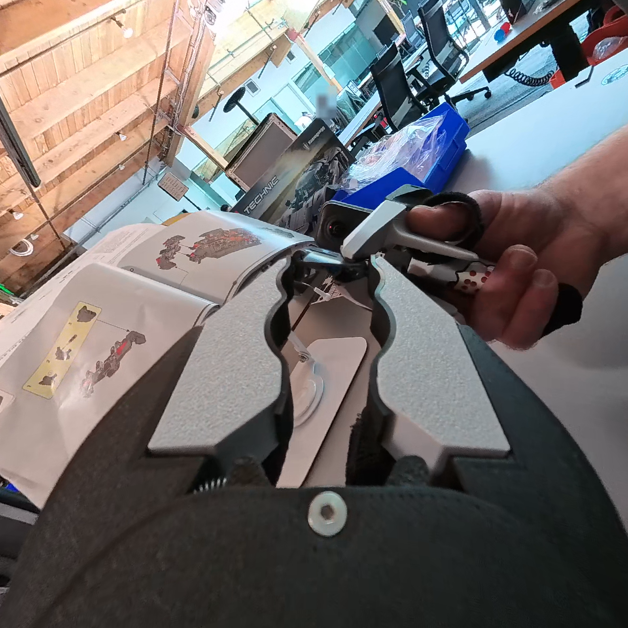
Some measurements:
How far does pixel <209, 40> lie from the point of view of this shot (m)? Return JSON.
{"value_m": 4.496}

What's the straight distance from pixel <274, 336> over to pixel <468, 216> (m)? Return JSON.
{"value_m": 0.142}

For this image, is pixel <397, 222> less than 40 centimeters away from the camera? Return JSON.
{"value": true}

